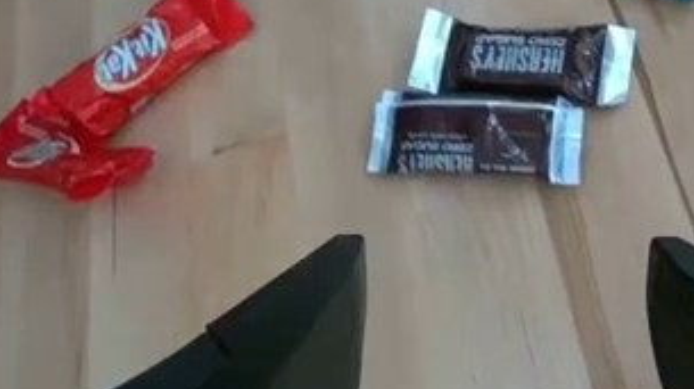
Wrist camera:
1. How long is the dark brown candy bar located at column 440, row 135 physically?
A) 4.0 centimetres B) 7.4 centimetres
B
2. Checking: how far is the dark brown candy bar located at column 440, row 135 from my camera right now?
A) 14.1 centimetres B) 25.9 centimetres C) 7.7 centimetres
B
3. Quick check: width of the dark brown candy bar located at column 440, row 135?
A) 2.6 centimetres B) 5.2 centimetres
A
